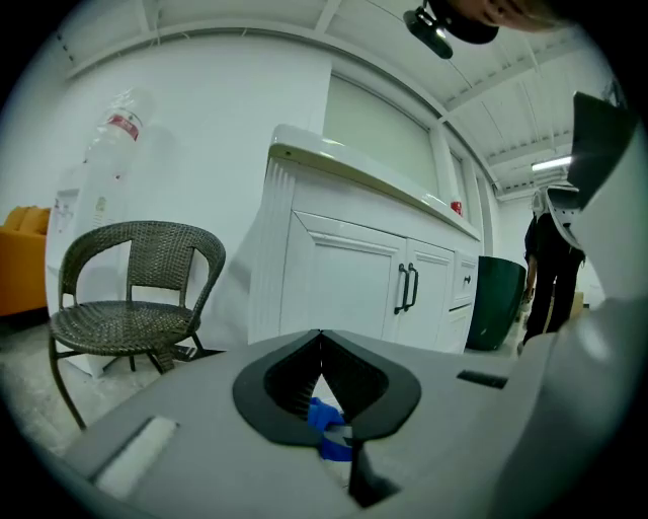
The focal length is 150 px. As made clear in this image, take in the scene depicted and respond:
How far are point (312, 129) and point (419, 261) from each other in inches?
37.91

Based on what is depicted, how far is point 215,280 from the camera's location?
1.134 ft

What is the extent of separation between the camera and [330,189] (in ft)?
0.91

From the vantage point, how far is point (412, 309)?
14.63 inches

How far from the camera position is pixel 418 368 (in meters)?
0.05

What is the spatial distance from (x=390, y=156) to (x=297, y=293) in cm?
155.1

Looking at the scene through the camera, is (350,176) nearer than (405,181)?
Yes

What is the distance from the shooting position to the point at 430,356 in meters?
0.06

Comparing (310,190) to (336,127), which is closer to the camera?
(310,190)

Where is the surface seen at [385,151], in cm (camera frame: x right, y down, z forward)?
(58.6, -97.4, 119.8)

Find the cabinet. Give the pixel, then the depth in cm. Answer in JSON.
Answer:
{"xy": [344, 284], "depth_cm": 29.3}

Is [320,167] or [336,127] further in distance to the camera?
[336,127]

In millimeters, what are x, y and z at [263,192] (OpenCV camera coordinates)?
(-96, -106, 232)

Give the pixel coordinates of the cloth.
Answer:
[327,425]

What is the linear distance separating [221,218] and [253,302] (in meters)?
0.60

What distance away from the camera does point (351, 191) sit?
29.7 centimetres

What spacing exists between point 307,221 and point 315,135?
15.8cm

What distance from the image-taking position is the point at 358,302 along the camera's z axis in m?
0.30

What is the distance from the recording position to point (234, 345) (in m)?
0.64
